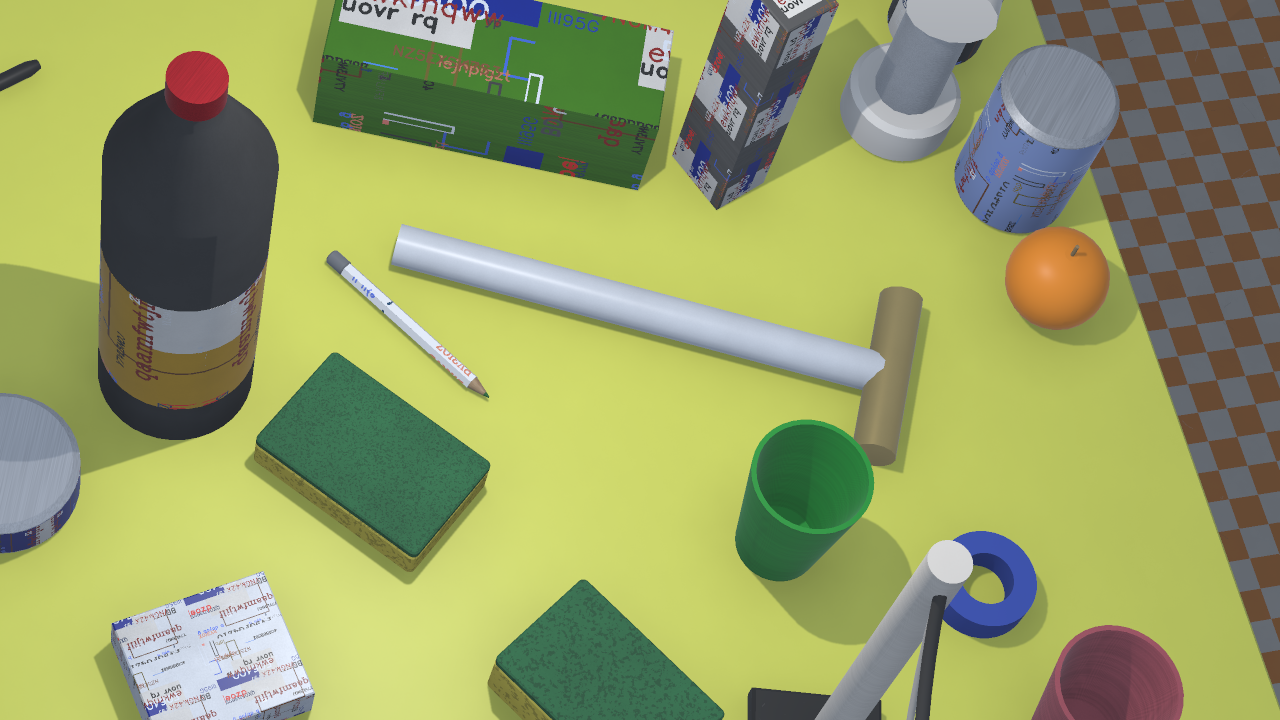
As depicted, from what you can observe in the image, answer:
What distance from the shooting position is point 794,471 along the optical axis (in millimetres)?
1601

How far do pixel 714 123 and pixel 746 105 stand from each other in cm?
4.6

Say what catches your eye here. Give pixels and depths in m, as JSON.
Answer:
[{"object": "bottle", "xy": [183, 252], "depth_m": 1.398}, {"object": "box", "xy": [214, 657], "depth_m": 1.503}]

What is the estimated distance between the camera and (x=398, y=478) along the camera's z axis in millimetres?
1571

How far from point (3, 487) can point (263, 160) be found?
0.262m

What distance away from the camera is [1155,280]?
2.704 meters

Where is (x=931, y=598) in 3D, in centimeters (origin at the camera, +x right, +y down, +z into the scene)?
(13.9, 11.4, 133.3)

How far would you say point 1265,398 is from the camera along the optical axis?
266.5cm

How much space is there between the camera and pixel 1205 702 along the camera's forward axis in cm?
162.9

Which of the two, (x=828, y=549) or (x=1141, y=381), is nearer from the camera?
(x=828, y=549)

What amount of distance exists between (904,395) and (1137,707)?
0.231 meters

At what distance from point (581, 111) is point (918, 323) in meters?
0.241

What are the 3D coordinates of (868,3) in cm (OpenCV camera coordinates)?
(14.9, -23.2, 181.7)

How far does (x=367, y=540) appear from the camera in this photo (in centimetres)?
157.5

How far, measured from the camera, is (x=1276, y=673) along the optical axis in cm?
253.1

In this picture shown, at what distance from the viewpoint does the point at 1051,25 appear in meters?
2.823

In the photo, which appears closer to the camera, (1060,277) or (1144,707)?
(1144,707)
